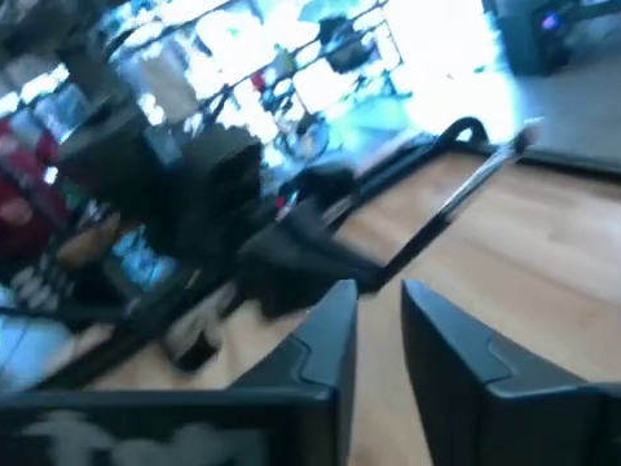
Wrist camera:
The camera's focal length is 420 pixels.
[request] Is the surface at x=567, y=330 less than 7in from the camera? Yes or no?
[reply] No.
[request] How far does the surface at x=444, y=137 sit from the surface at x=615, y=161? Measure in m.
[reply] The direct distance between the surface at x=615, y=161 and the surface at x=444, y=137 works out to 0.276m.
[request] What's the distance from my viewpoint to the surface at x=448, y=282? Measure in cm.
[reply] The surface at x=448, y=282 lies at roughly 40.1cm from the camera.
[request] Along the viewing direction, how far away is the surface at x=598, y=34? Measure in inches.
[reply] The depth of the surface at x=598, y=34 is 116.7in.
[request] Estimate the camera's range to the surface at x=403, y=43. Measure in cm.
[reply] The z-distance from the camera to the surface at x=403, y=43 is 422.3cm.
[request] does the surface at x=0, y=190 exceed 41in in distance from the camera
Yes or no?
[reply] Yes.
